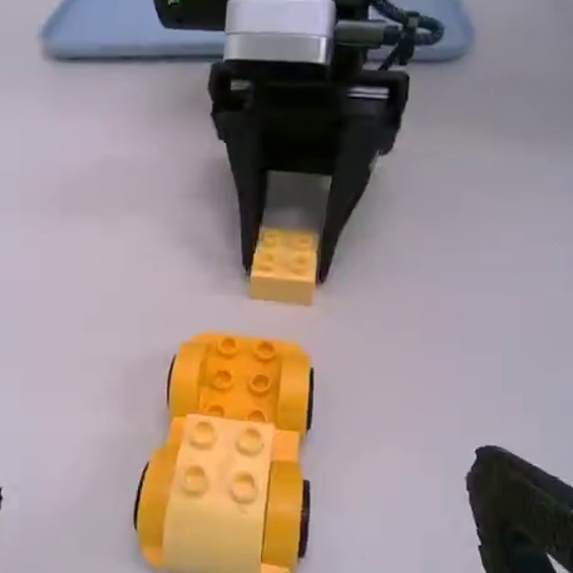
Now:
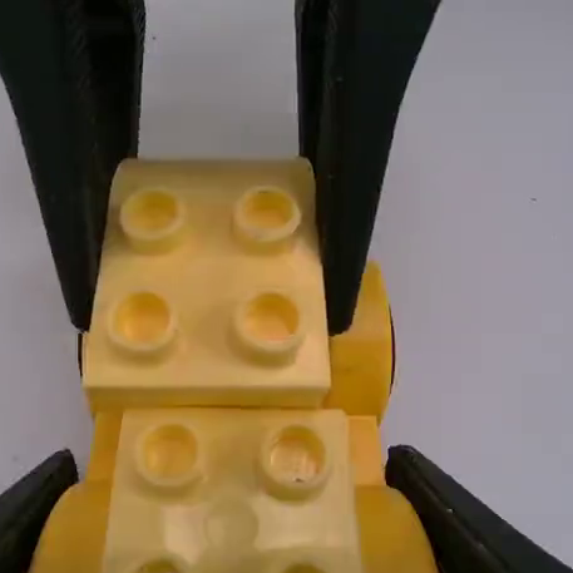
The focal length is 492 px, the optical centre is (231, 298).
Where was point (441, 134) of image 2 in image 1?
[415, 271]
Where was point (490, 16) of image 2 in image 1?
[467, 181]
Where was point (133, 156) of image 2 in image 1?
moved
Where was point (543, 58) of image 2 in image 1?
[496, 217]
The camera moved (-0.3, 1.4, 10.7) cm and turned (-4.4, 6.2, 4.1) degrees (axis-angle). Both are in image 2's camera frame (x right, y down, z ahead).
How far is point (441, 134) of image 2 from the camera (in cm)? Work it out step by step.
Match in image 1: (415, 271)
Lens distortion: small
Corrected for the turn = (415, 271) rotated by (4.4, -6.2, -4.1) degrees = (354, 223)
Parallax in y = 223 − 134 = 89 px
Pixels from centre = 223 − 298 = -75 px
Depth = (focal length × move down − pixels from centre × move ahead) / parallax = (492 × 1.4 − (-75) × 10.7) / 89 = (688.8 − (-802.5)) / 89 = 1491.3 / 89 = 16.8 cm
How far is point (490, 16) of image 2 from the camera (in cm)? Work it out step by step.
Match in image 1: (467, 181)
Lens distortion: small
Corrected for the turn = (467, 181) rotated by (4.4, -6.2, -4.1) degrees = (399, 132)
Parallax in y = 132 − 16 = 116 px
Pixels from centre = 132 − 298 = -166 px
Depth = (focal length × move down − pixels from centre × move ahead) / parallax = (492 × 1.4 − (-166) × 10.7) / 116 = (688.8 − (-1776.2)) / 116 = 2465 / 116 = 21.2 cm
